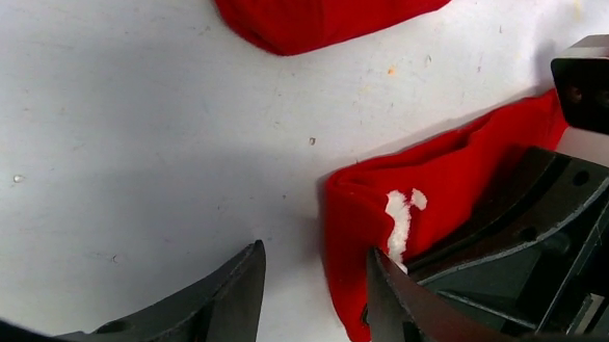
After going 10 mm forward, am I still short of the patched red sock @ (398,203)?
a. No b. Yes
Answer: b
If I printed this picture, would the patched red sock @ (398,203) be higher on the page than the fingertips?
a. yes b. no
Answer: a
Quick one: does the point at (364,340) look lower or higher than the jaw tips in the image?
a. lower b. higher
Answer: a
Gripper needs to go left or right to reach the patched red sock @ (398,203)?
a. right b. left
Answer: a
